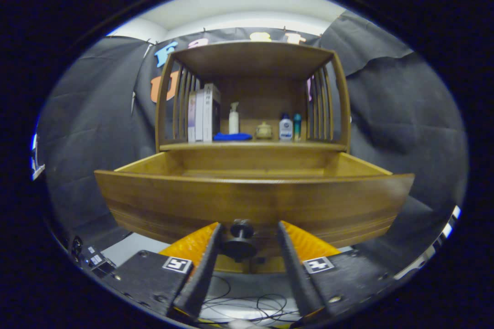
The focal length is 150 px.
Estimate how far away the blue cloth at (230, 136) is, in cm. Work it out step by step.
Actual span: about 14.6 cm
Endpoints: (214, 136), (251, 136)
Span in the image = 251 - 214 = 37 px
Distance = focal length * actual span / span in the image = 150 * 14.6 / 37 = 59.2 cm
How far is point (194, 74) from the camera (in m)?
0.496
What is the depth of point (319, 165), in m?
0.435
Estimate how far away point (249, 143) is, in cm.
36.3
